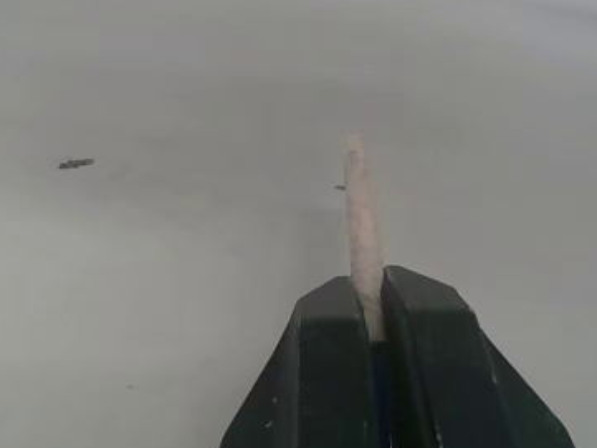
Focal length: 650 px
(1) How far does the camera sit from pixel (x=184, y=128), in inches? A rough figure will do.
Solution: Approx. 6 inches.
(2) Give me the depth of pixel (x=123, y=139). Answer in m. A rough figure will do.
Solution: Approx. 0.15 metres.
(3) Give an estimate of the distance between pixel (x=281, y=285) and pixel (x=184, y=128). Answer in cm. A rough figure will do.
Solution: Approx. 5 centimetres.
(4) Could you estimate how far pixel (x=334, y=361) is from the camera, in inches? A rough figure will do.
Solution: Approx. 3 inches.
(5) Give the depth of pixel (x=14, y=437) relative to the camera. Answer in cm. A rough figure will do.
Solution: Approx. 10 centimetres.
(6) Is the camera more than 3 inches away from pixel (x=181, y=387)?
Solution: Yep.
